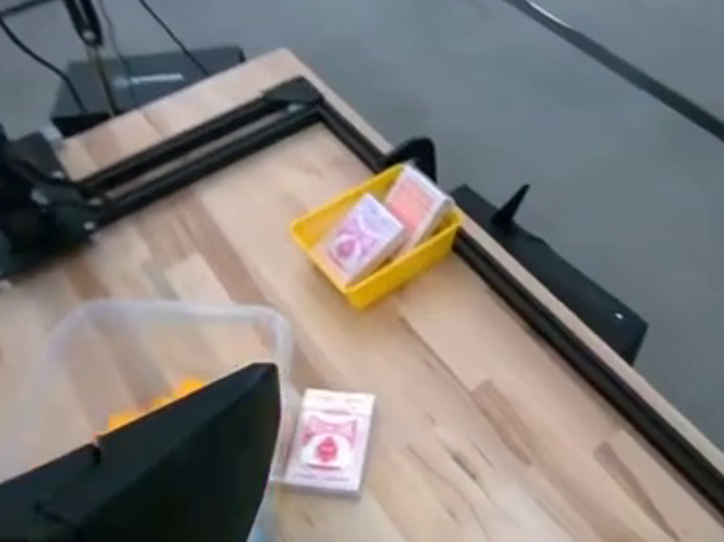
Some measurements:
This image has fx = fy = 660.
(1) In this image, is the pink-white card at pixel <333, 426> narrower than 10 centimeters?
Solution: Yes.
